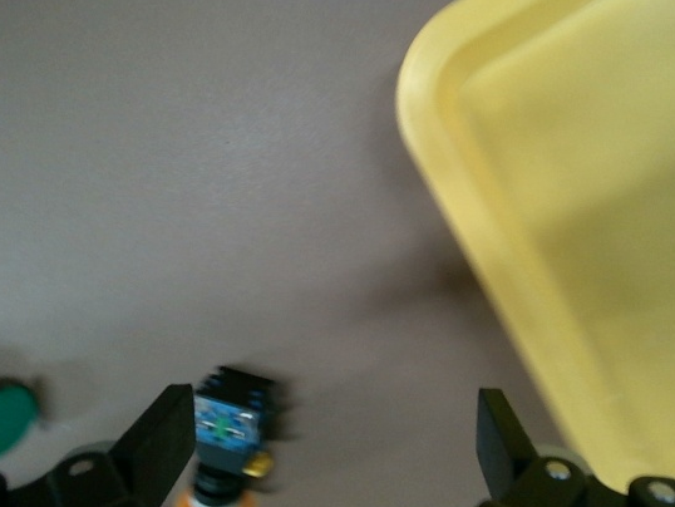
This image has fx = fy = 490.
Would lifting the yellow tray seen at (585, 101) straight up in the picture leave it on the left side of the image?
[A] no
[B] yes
A
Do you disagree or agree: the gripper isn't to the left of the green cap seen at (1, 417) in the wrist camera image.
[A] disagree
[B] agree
B
